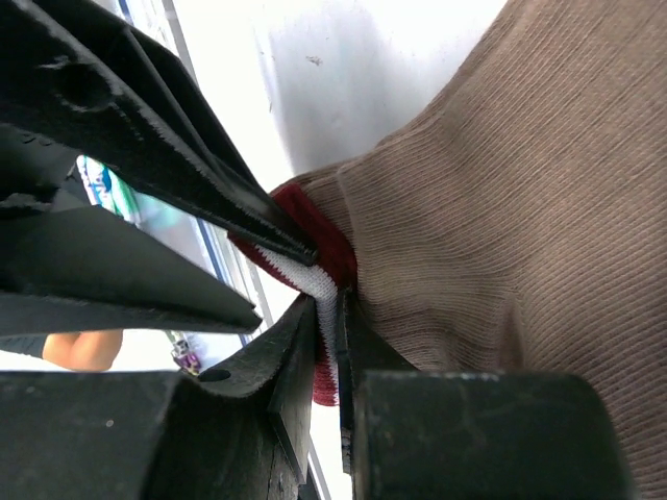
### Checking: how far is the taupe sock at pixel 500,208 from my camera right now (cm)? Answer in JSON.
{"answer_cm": 9.0}

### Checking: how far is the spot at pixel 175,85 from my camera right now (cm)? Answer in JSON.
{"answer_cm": 12.5}

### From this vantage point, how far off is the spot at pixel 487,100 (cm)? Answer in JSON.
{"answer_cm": 8.4}

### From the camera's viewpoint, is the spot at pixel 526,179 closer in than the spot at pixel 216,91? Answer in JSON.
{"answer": true}

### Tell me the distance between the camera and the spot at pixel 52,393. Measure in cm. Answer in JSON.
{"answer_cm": 3.3}

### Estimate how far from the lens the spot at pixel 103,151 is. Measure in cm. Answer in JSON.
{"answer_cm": 8.1}

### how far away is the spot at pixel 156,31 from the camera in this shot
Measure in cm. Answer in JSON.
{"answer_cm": 23.2}

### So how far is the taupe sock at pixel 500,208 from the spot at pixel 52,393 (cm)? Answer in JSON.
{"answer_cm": 8.4}

